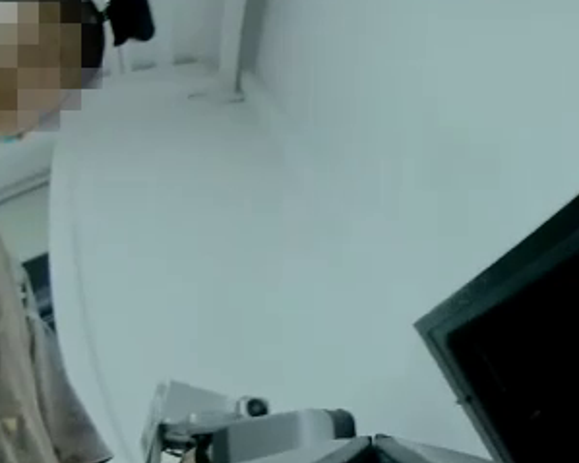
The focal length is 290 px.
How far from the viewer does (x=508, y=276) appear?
0.638 ft

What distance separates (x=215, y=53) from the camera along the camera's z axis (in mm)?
1698

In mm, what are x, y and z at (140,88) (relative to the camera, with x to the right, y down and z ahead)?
(-910, -855, 1720)

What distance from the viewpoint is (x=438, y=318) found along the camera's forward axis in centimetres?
27.8

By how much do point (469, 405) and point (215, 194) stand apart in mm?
1184

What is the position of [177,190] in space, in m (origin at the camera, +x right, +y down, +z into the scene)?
(-0.470, -0.174, 1.267)

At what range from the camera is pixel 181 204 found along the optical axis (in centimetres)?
122.4

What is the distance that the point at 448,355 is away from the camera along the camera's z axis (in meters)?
0.27

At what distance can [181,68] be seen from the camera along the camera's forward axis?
5.602ft

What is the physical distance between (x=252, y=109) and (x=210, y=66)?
0.43 metres

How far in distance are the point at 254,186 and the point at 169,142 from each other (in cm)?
52.7

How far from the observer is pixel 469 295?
9.23 inches

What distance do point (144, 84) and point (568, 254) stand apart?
2.09m

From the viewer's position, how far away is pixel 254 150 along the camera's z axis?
145.6 cm

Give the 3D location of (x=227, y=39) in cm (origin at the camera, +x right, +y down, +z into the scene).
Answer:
(-37.2, -102.5, 153.2)

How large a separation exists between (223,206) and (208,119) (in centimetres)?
64.5

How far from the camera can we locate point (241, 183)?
4.308 ft
